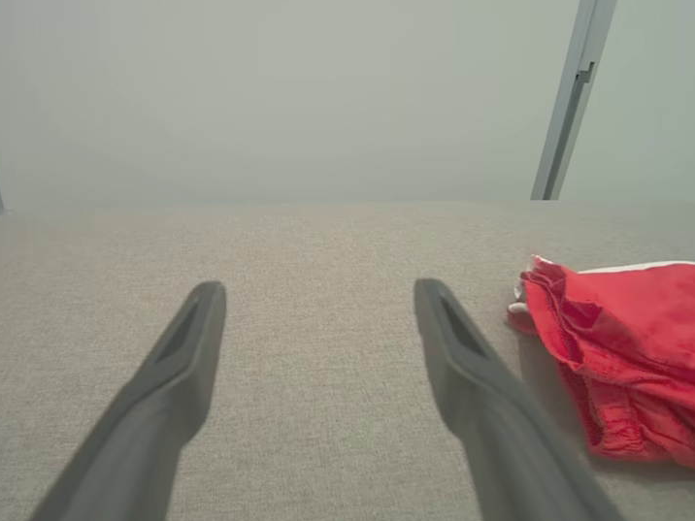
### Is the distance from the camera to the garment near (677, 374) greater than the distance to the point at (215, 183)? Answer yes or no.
No.

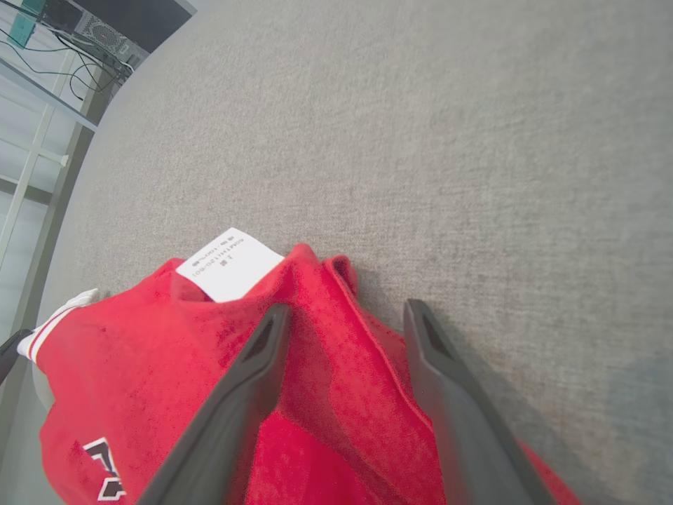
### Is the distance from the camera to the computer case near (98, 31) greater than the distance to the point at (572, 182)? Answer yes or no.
Yes.

